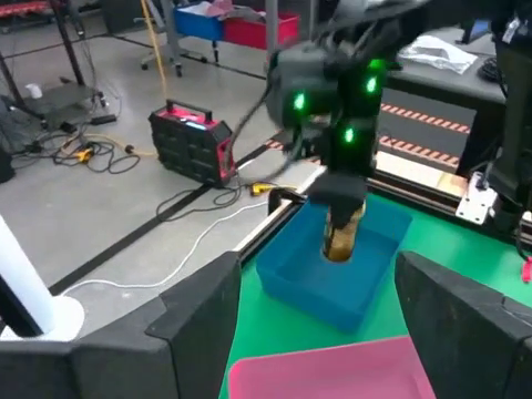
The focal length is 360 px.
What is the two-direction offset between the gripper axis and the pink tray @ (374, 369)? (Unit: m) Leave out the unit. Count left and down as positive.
(-0.108, 0.326)
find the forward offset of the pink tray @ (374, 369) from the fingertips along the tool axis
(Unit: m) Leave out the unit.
0.286
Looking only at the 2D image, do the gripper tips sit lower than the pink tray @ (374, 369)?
no
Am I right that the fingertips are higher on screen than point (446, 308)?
yes
